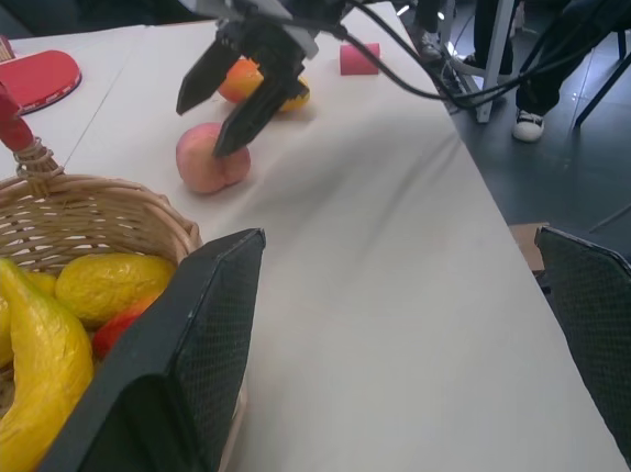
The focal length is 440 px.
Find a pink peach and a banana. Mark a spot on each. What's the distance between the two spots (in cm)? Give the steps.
Pink peach: at (206, 175), depth ≈ 35.2 cm
Banana: at (50, 339), depth ≈ 22.2 cm
Gap in the image plane ≈ 10.3 cm
Depth gap = 35.2 - 22.2 = 13.0 cm
Distance = √(gap in the image plane² + depth gap²) = √(10.3² + 13.0²) = 16.6 cm
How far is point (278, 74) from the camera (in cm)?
30.7
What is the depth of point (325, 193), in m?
0.380
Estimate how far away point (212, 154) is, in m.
0.342
